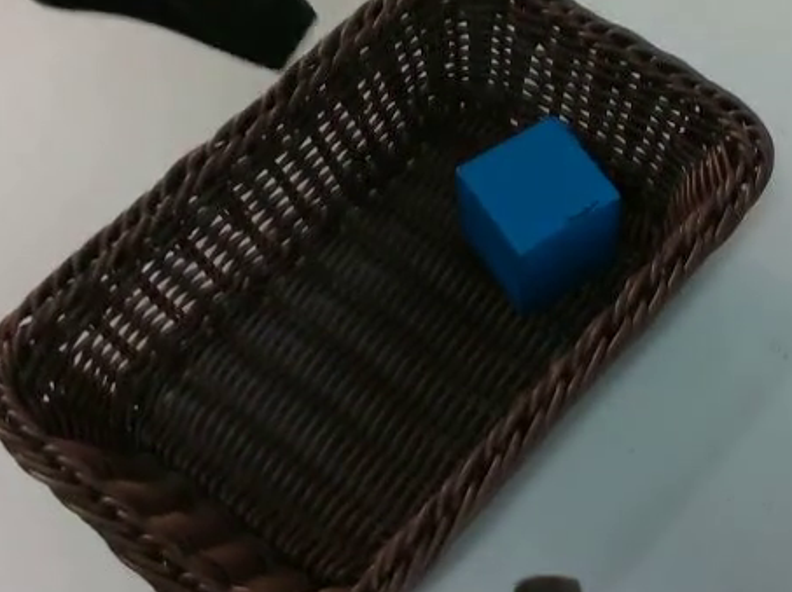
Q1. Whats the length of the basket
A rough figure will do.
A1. 12 inches

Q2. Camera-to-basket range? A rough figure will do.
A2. 16 inches

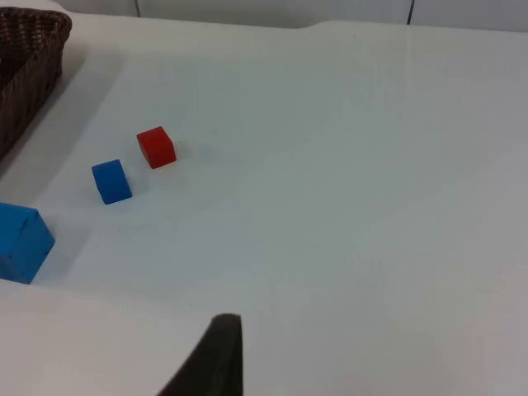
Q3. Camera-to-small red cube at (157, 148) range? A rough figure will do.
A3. 21 inches

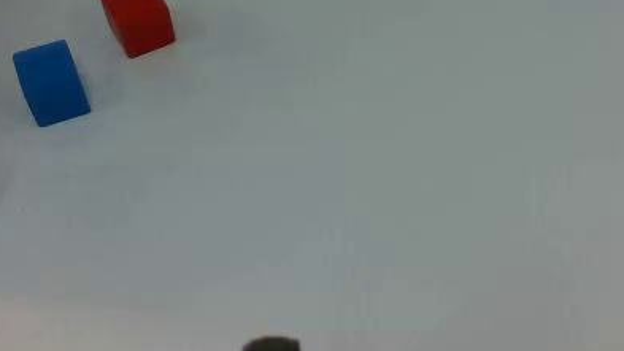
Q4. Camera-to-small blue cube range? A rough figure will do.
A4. 19 inches

